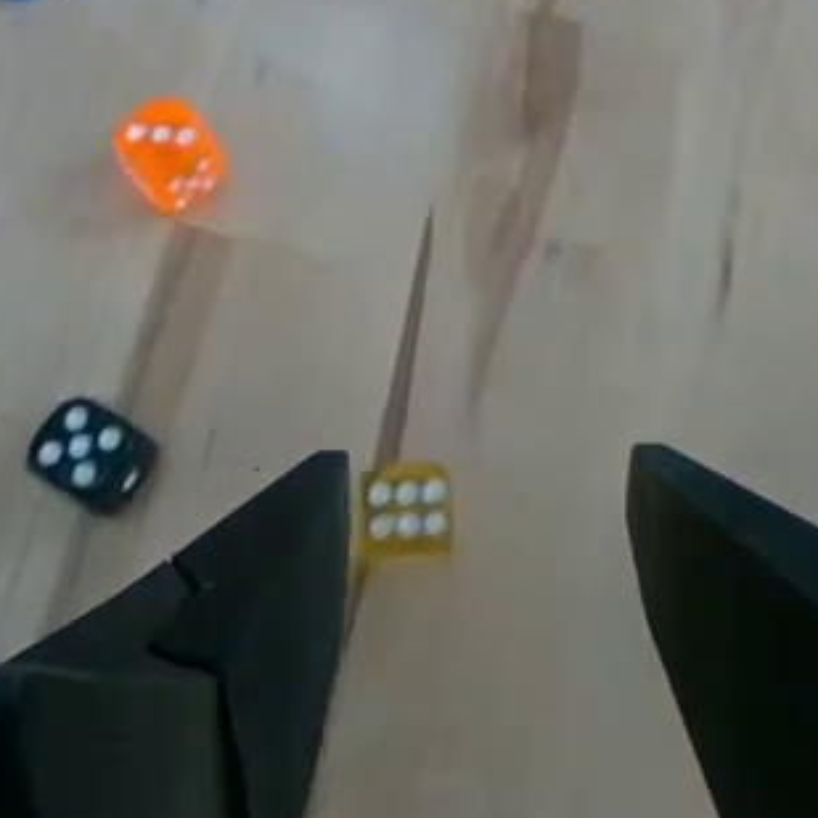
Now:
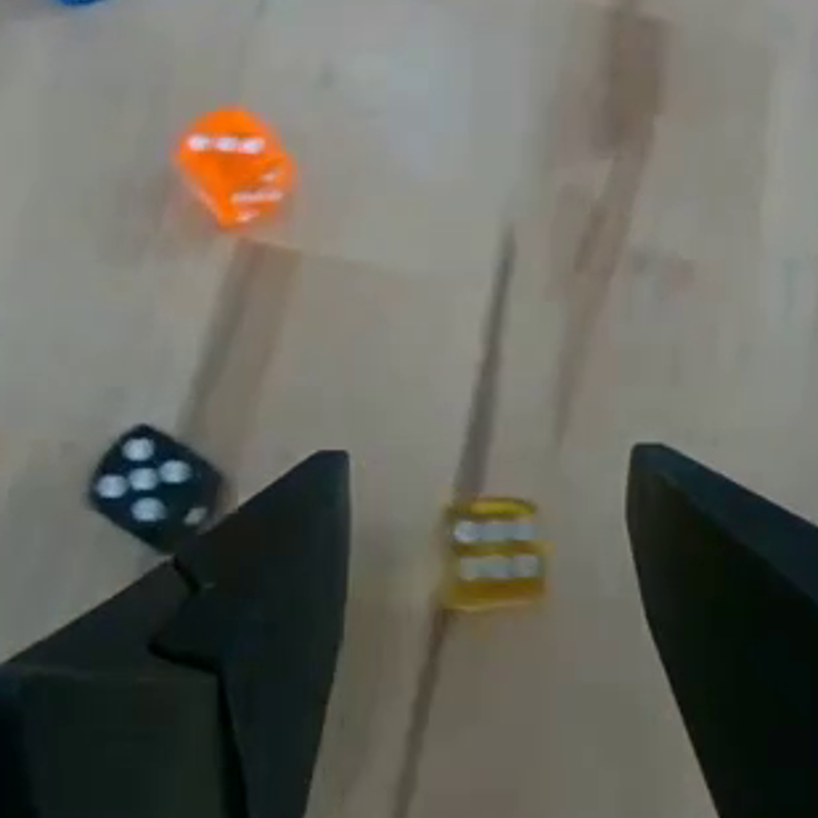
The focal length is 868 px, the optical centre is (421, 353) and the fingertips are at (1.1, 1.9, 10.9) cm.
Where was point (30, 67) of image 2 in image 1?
out of view
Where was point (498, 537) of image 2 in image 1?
[410, 498]
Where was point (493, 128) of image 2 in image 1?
[416, 121]
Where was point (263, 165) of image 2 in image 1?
[197, 154]
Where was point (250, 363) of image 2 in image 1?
[183, 341]
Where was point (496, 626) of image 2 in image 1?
[407, 580]
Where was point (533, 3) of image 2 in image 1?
[455, 4]
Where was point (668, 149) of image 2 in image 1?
[580, 143]
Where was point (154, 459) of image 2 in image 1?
[90, 428]
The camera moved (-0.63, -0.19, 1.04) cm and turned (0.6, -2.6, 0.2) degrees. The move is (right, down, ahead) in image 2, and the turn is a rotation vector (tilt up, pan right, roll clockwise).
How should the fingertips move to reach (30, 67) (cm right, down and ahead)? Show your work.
Same point in image 1: out of view, so can't triangulate
Depth by eye ≈ 15.5 cm
Right of the camera = (x - centre x) × depth / focal length = (30 - 421) × 15.5 / 868 = -7.0 cm
Down from the camera = (y - centre y) × depth / focal length = (67 - 353) × 15.5 / 868 = -5.1 cm
Offset = (right, down, depth) - fingertips = (-7.0, -5.1, 15.5) - (1.1, 1.9, 10.9) = (-8.1, -7.0, 4.6) cm
Would closing now pinch that exact spot? no
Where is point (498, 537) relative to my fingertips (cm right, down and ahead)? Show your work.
Same point in image 1: (410, 498)
Lens distortion: small
Without the rotation = (410, 498) rotated by (-0.6, 2.6, -0.2) degrees = (450, 507)
Parallax in x = 450 - 498 = -48 px
Pixels from centre = 450 - 421 = 29 px
Depth = (focal length × move right - pixels from centre × move ahead) / parallax = (868 × (-0.63) - 29 × 1.04) / (-48) = (-546.84 - 30.16) / (-48) = -577 / (-48) = 12.0 cm
Right of the camera = (x - centre x) × depth / focal length = (498 - 421) × 12.0 / 868 = 1.1 cm
Down from the camera = (y - centre y) × depth / focal length = (537 - 353) × 12.0 / 868 = 2.5 cm
Offset = (right, down, depth) - fingertips = (1.1, 2.5, 12.0) - (1.1, 1.9, 10.9) = (0.0, 0.6, 1.1) cm
Would closing now pinch that exact spot? maybe
